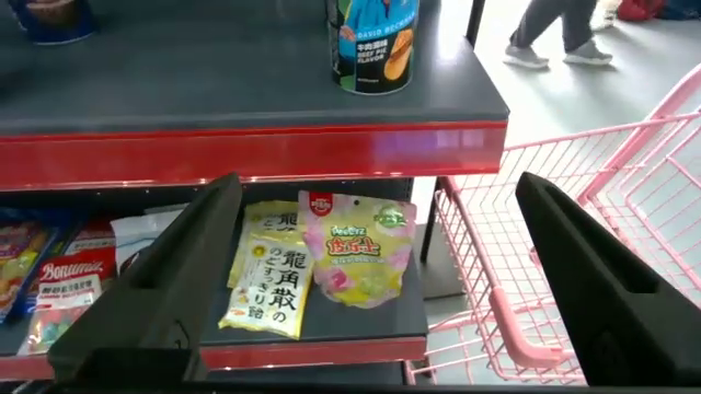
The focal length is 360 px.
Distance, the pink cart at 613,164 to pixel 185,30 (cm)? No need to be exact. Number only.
72
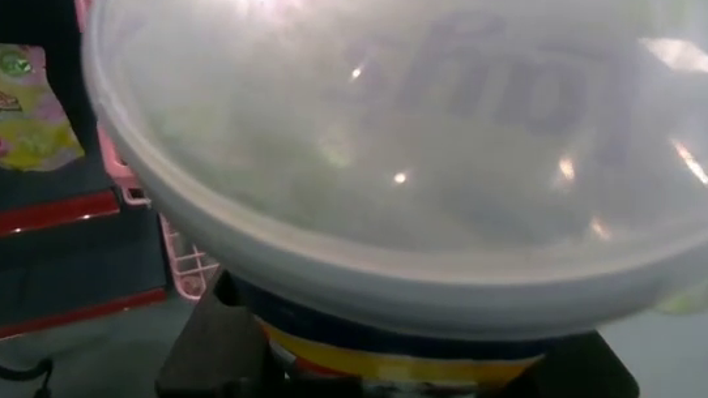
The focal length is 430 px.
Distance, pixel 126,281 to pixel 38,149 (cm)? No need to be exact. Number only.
46
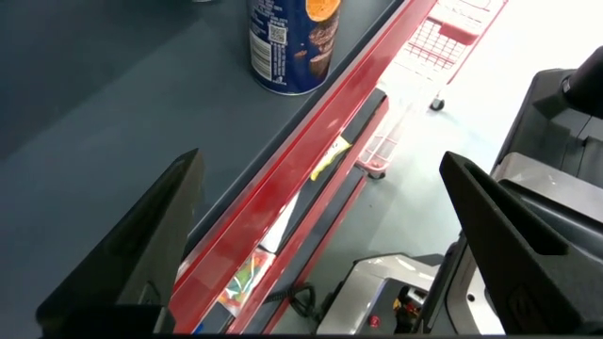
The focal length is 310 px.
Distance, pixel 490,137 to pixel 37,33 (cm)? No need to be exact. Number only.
162
